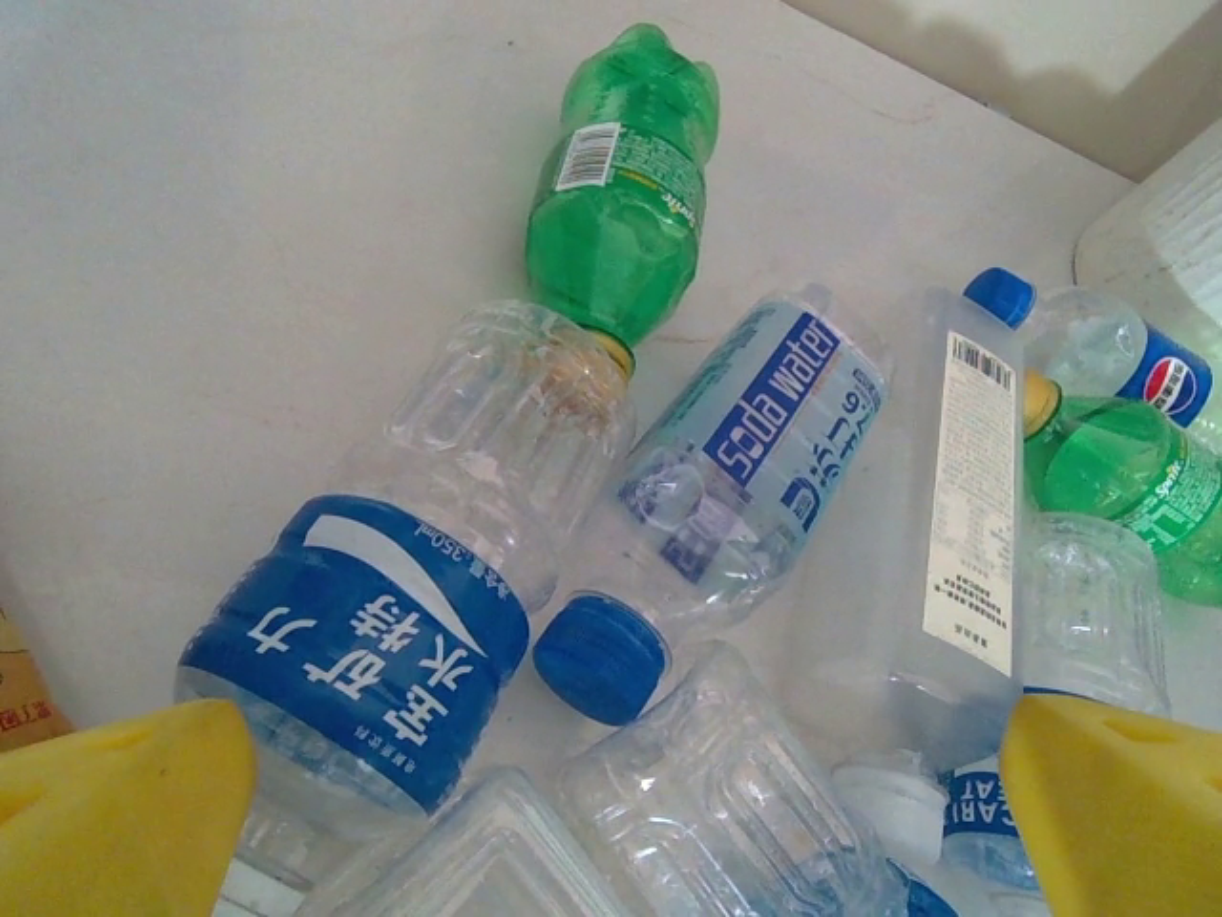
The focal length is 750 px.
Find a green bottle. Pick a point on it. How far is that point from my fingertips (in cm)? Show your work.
Where the fingertips would meet: at (624, 737), depth ≈ 9.4 cm
Green bottle: at (621, 190), depth ≈ 23.6 cm
Ahead = object depth - fingertip depth = 23.6 - 9.4 = 14.2 cm
Right of the fingertips ≈ 0.1 cm
Down from the fingertips ≈ -11.9 cm
Straight-line distance = √(ahead² + right² + down²) = √(14.2² + 0.1² + (-11.9)²) = 18.5 cm
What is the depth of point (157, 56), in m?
0.254
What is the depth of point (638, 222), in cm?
23.7
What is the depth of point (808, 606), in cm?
25.8
